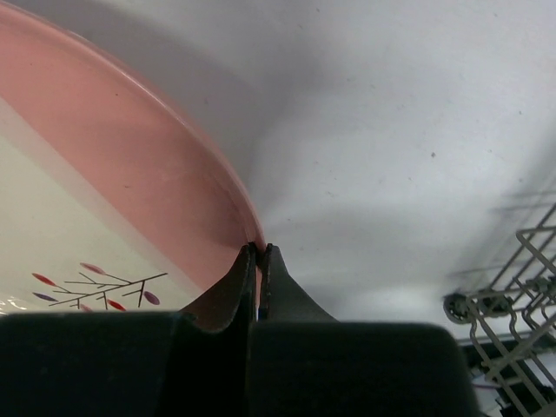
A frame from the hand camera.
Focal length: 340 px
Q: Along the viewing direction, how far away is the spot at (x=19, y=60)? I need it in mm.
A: 119 millimeters
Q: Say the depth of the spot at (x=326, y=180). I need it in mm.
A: 227 millimeters
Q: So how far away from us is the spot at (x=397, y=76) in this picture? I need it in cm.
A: 19.0 centimeters
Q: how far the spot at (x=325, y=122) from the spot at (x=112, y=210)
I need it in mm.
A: 124 millimeters
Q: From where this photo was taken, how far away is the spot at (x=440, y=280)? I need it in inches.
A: 14.1 inches
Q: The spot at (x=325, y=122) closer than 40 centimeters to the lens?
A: yes
